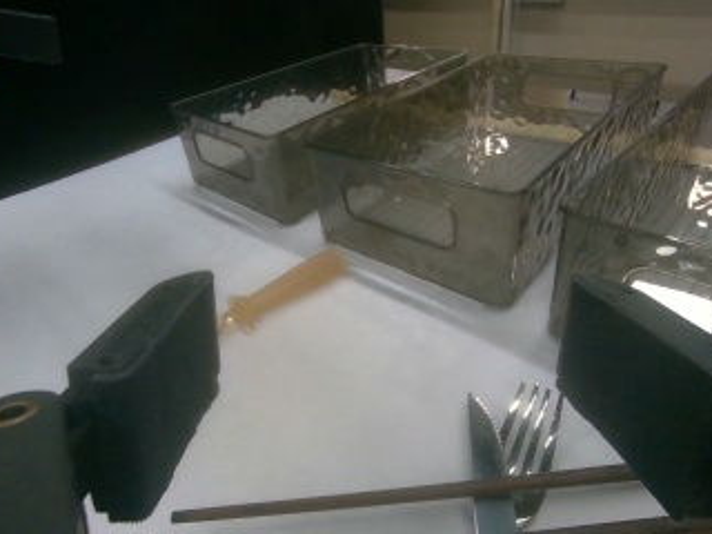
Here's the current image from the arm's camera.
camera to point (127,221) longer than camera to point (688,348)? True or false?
true

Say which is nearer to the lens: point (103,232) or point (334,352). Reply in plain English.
Pretty sure it's point (334,352).

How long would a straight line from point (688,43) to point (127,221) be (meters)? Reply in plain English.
I get 1.347 m.

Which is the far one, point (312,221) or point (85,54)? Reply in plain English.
Point (85,54) is deeper.

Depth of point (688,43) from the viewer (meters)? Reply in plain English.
It's roughly 1.174 m from the lens.

